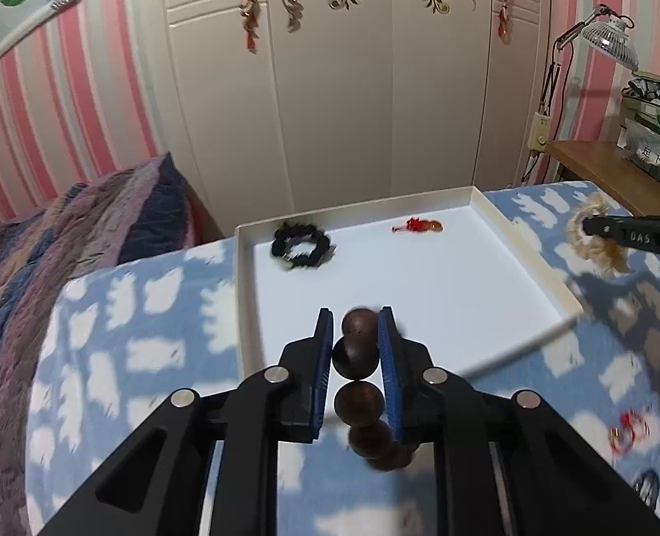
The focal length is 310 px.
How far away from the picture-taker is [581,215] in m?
0.207

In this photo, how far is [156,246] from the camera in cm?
74.7

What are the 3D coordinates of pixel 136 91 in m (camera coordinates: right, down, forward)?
(-0.997, -0.846, 1.120)

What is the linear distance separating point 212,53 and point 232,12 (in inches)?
5.69

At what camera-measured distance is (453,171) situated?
1.196 m

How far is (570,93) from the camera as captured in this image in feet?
2.846

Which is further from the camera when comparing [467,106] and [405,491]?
[467,106]

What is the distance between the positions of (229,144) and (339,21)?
54.2 cm

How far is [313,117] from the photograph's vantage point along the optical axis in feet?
3.076

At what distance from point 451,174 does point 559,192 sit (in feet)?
2.734

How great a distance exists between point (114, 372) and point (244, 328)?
0.546 feet

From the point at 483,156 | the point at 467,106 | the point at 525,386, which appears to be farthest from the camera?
the point at 483,156

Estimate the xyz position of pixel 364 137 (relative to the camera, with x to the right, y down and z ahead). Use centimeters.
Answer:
(11.9, -46.9, 102.6)

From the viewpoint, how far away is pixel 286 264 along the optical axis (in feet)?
1.148

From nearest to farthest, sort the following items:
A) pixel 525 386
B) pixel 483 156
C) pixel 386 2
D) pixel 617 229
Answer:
pixel 617 229 < pixel 525 386 < pixel 386 2 < pixel 483 156

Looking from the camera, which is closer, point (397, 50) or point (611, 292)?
point (611, 292)

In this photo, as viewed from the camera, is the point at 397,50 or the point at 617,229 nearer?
the point at 617,229

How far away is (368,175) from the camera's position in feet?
3.762

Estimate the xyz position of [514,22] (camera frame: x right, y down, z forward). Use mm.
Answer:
(707, -954, 738)

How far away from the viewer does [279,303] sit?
1.042 feet

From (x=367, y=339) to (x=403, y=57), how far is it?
1055mm

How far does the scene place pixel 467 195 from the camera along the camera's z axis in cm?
39.7

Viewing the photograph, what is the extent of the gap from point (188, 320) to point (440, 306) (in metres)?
0.267
